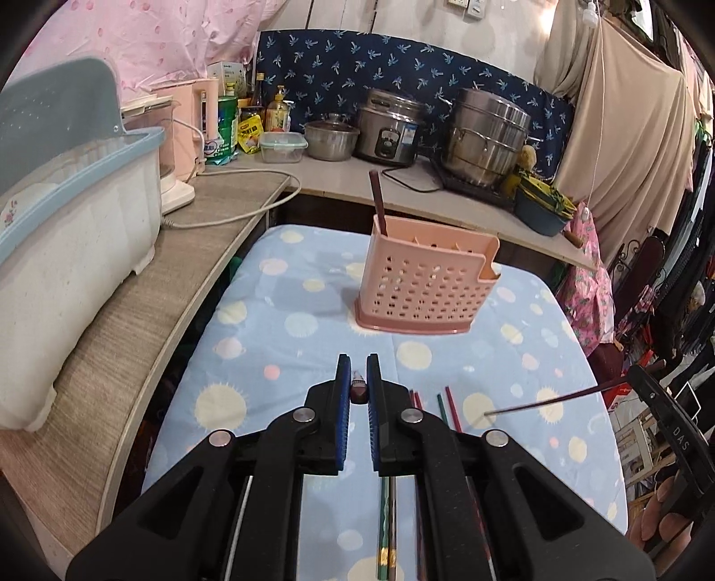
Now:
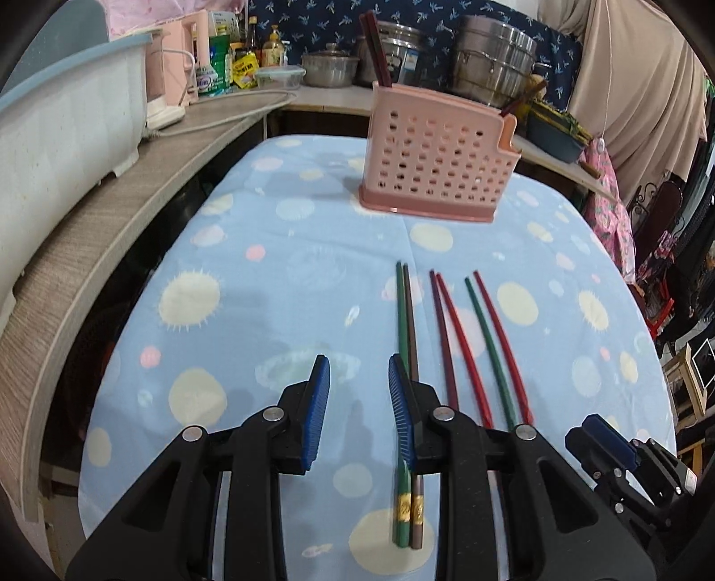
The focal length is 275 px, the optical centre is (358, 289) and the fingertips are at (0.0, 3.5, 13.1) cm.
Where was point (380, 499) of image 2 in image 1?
[368, 551]
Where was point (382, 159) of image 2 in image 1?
[377, 292]
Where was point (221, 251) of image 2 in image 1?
[242, 366]
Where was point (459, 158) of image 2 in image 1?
[443, 291]
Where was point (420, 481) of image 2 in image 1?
[394, 539]
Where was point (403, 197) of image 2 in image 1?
[393, 320]
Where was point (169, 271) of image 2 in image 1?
[199, 381]
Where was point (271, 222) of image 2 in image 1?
[281, 339]
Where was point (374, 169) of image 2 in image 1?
[370, 297]
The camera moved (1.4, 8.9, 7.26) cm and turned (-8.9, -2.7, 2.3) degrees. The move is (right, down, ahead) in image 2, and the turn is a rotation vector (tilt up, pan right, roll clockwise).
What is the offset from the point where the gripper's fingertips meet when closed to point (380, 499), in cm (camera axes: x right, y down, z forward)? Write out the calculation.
In image 1: (368, 551)
Lens distortion: too large to triangulate
Estimated depth ≈ 13.6 cm
Right of the camera ≈ 1.4 cm
Down from the camera ≈ 13.2 cm
From the fingertips = (right, down, depth) − fingertips = (1.4, 13.2, 13.6) − (0.0, 3.5, 13.1) = (1.4, 9.7, 0.5) cm
Between the fingers? no
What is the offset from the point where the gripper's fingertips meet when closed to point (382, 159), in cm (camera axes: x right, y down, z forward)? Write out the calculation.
In image 1: (377, 292)
Lens distortion: too large to triangulate
Estimated depth ≈ 27.4 cm
Right of the camera ≈ 2.6 cm
Down from the camera ≈ -14.1 cm
From the fingertips = (right, down, depth) − fingertips = (2.6, -14.1, 27.4) − (0.0, 3.5, 13.1) = (2.6, -17.6, 14.3) cm
Between the fingers? no
